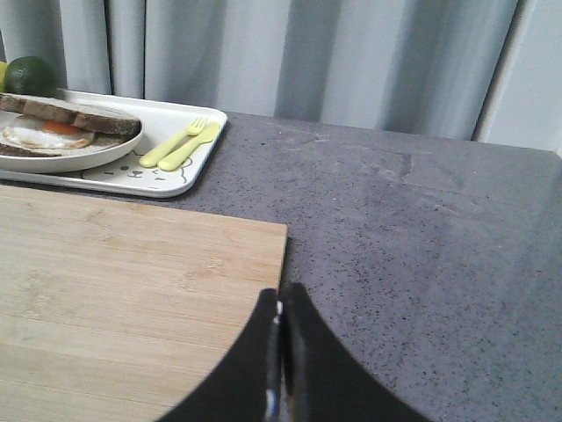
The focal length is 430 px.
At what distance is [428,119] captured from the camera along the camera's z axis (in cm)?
71.5

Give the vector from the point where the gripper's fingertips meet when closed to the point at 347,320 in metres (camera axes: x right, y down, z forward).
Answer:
(0.050, 0.060, 0.217)

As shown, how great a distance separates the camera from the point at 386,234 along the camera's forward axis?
0.441 metres

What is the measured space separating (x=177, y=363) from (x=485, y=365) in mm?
213

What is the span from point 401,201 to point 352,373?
0.453 metres

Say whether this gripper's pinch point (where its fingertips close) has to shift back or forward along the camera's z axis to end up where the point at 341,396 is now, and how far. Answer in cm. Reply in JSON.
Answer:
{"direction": "back", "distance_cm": 5.1}

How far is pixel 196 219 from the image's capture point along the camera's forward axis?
401mm

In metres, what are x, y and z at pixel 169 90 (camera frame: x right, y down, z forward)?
(-0.184, -0.186, 0.738)

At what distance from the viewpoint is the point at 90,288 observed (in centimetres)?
31.5

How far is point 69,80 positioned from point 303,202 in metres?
0.511

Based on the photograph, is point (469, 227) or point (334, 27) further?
point (334, 27)

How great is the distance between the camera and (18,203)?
1.303ft

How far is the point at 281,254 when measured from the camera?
0.369m

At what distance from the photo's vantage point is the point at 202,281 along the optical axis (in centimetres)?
33.0

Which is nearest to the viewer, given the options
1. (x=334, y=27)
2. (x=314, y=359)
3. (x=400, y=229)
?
(x=314, y=359)

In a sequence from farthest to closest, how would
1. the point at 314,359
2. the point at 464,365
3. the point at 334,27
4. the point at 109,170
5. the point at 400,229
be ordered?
the point at 334,27, the point at 109,170, the point at 400,229, the point at 464,365, the point at 314,359

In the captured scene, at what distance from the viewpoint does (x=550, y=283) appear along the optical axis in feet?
1.301

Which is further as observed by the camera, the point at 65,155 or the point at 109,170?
the point at 109,170

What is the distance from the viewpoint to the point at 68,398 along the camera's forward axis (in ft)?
0.792

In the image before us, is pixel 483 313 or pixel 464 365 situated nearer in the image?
pixel 464 365

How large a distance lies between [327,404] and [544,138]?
2.450 ft

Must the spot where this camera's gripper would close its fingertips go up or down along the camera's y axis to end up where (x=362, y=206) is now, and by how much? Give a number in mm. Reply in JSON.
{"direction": "up", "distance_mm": 26}

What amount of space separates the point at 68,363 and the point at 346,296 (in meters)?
0.206

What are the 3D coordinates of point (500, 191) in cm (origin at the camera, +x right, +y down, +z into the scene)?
(28.1, -1.2, 55.0)

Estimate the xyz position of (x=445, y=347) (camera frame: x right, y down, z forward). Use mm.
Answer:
(123, 107, 319)

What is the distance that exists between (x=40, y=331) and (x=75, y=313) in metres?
0.023

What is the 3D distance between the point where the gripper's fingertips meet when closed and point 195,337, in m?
0.186
